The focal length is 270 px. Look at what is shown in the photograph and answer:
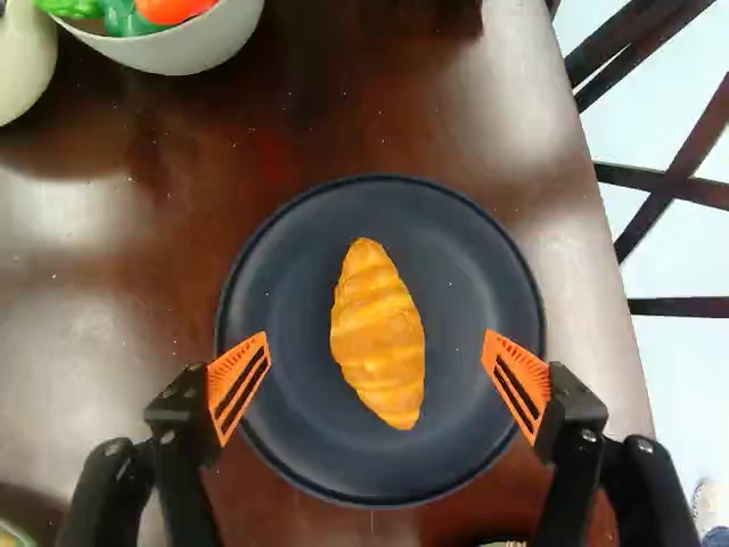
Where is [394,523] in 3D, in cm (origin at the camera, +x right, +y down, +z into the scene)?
(1.6, 19.7, 22.0)

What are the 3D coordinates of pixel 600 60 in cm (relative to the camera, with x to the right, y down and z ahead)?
(28.1, -27.7, 32.4)

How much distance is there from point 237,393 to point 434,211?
0.618 feet

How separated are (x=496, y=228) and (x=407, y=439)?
0.19m

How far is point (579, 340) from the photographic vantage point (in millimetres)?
237

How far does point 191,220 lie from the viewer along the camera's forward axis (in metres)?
0.22

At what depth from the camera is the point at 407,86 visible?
241 mm

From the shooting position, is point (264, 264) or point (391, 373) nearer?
point (391, 373)

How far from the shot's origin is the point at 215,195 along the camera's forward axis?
227mm

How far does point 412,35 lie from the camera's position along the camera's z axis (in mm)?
244

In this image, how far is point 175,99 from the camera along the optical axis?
0.23 meters

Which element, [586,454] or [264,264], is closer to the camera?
[586,454]

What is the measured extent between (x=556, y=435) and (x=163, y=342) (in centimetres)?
26.9

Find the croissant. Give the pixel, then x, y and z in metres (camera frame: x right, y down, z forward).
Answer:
(378,335), at (0.003, 0.034, 0.180)

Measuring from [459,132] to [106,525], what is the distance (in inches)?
12.20

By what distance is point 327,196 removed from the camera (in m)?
0.22

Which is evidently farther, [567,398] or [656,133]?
[656,133]

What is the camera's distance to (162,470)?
0.306 ft
